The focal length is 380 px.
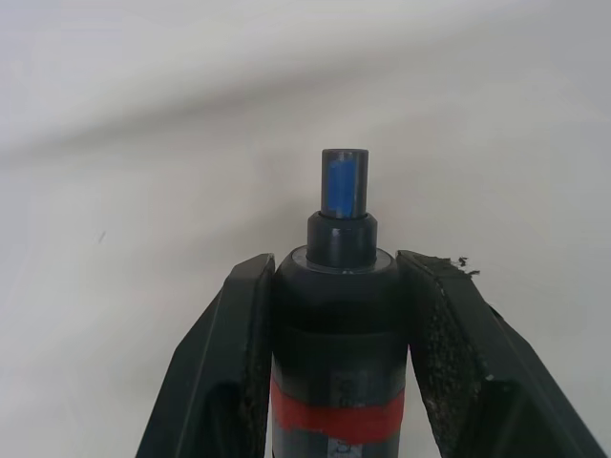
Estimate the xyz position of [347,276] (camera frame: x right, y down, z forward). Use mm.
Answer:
(9, 10, 83)

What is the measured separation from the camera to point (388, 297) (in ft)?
0.271

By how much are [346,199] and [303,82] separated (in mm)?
81

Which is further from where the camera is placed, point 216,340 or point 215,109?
point 215,109

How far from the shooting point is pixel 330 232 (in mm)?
84

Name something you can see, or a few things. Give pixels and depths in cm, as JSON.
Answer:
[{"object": "black barrel", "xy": [339, 343], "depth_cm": 8.0}]

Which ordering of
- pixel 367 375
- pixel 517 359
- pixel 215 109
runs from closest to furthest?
pixel 517 359, pixel 367 375, pixel 215 109

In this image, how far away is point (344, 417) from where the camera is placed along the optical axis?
0.269ft

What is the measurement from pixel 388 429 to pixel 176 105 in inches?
5.22

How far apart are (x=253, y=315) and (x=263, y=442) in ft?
0.078

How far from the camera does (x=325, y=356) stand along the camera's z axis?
3.18 inches

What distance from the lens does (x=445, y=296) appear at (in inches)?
2.76

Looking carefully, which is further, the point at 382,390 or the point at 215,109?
the point at 215,109

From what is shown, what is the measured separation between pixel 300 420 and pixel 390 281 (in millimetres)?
38

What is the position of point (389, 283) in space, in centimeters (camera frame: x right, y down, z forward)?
(1.9, 1.2, 8.4)

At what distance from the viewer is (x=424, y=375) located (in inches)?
3.14

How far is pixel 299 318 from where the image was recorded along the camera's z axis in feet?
0.271

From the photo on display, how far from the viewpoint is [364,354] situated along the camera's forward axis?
0.263 ft
